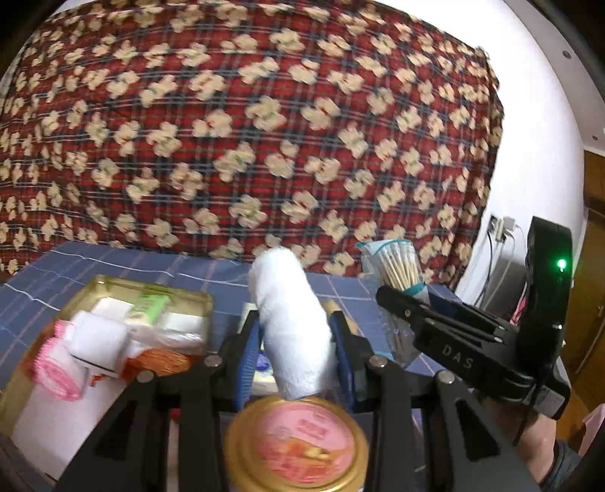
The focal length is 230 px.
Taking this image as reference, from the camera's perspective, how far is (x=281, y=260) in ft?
0.395

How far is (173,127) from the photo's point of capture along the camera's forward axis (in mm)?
349

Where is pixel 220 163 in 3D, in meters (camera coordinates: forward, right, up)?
(0.402, -0.146, 0.183)

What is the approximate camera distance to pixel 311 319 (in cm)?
10.1

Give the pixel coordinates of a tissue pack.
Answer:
(261, 371)

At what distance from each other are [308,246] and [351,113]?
1.044ft

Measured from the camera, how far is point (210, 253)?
490 millimetres

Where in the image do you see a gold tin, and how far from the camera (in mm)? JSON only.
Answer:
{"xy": [144, 291], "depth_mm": 271}

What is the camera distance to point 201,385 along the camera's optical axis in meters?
0.062

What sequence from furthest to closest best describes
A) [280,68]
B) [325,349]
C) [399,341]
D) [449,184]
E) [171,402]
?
1. [449,184]
2. [280,68]
3. [399,341]
4. [325,349]
5. [171,402]

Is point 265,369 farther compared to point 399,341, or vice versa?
point 265,369

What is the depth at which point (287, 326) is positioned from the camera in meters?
0.097

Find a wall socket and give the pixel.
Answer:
[499,227]

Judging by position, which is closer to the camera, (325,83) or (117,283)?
(117,283)

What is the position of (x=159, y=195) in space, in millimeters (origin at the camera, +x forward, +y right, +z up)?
(401, -280, 131)

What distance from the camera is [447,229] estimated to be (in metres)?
0.594

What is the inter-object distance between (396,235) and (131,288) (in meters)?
0.593

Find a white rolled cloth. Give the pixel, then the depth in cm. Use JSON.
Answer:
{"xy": [291, 314], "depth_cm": 10.1}

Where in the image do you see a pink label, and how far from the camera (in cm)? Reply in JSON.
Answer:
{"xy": [299, 443], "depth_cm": 12.8}

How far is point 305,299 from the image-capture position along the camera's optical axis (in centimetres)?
10.8

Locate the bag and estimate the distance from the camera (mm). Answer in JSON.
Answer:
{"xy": [397, 276], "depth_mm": 174}

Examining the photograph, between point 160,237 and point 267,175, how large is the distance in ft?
0.887

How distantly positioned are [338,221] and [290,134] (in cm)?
22.6
